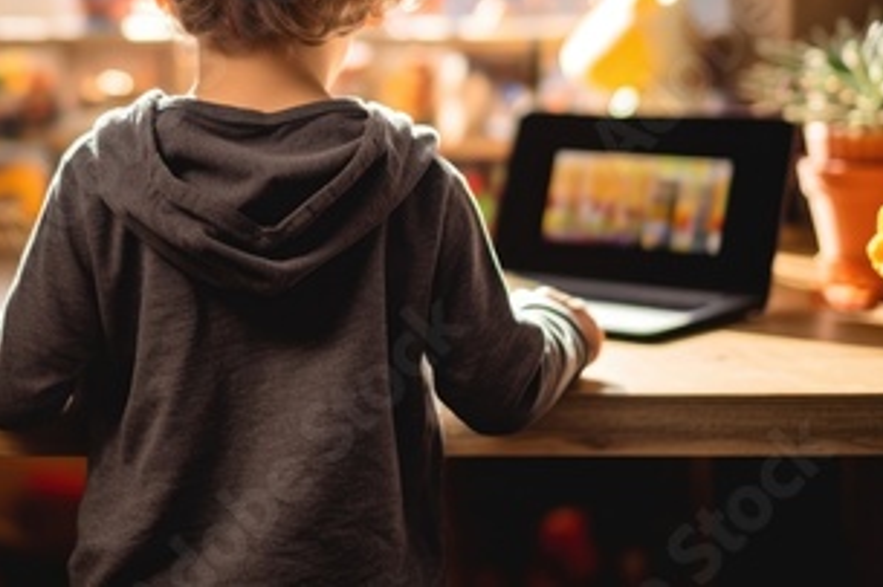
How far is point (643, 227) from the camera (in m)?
1.48
